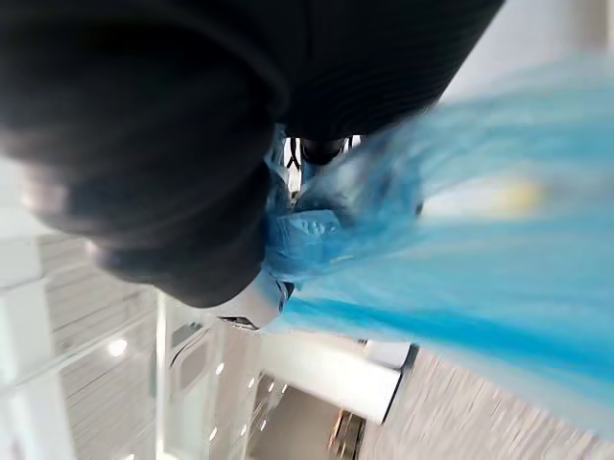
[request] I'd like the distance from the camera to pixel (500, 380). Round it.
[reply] Around 23 centimetres.
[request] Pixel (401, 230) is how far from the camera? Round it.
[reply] Around 11 centimetres.
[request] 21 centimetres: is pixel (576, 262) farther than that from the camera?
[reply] No.
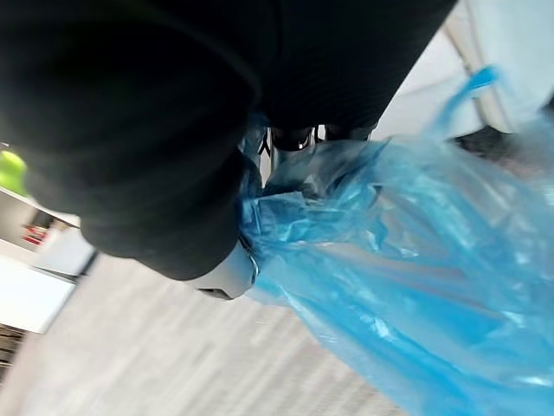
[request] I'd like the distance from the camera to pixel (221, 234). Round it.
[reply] Around 8 centimetres.
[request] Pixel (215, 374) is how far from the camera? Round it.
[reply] Around 85 centimetres.
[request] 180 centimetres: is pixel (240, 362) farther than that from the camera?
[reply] No.
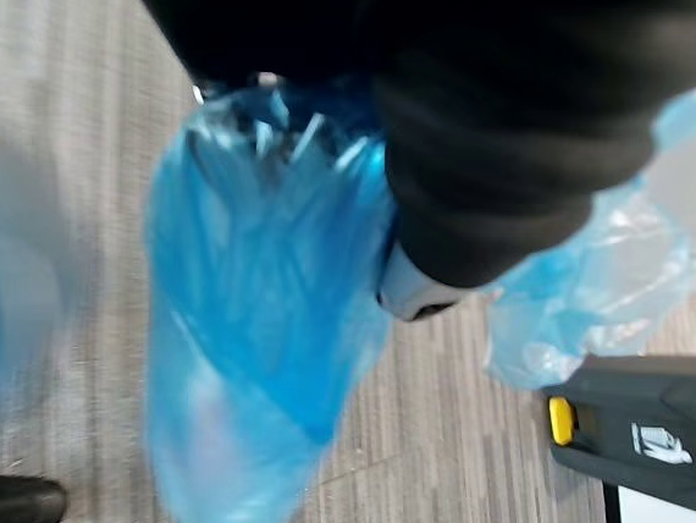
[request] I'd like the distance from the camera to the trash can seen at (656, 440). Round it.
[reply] Around 77 centimetres.
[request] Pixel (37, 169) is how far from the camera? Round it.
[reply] Around 49 centimetres.
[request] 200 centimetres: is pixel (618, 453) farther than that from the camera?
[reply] No.
